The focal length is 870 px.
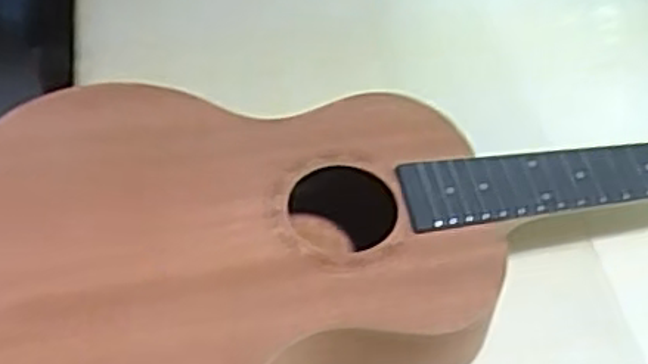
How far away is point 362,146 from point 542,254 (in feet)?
0.46

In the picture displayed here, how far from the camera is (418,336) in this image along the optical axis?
446 mm

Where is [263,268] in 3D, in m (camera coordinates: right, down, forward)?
(-0.032, 0.046, 0.461)

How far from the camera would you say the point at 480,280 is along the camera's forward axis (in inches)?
18.18

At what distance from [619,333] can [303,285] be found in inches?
7.88

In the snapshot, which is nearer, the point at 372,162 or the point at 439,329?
the point at 439,329

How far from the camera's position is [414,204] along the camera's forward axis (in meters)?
0.49

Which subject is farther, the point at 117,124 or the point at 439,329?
the point at 117,124

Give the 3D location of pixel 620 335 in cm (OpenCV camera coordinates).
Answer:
(18.0, 9.3, 50.7)

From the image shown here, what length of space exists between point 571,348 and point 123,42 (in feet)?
1.85

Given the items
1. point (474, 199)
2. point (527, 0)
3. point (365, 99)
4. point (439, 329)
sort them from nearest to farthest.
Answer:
point (439, 329), point (474, 199), point (365, 99), point (527, 0)

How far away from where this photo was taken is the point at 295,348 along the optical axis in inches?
17.41

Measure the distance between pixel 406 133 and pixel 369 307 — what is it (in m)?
0.12

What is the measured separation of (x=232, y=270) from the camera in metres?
0.46

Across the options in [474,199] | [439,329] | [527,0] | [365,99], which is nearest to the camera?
[439,329]

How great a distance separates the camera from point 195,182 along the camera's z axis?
49.3 centimetres

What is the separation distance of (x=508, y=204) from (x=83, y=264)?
0.23m

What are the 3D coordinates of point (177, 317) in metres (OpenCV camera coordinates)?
(-0.073, 0.068, 0.439)

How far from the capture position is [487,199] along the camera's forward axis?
49.2 centimetres

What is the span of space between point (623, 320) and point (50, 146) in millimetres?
350

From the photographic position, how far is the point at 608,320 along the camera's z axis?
1.679ft

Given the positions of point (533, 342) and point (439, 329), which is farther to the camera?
point (533, 342)

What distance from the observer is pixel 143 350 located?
0.43 meters
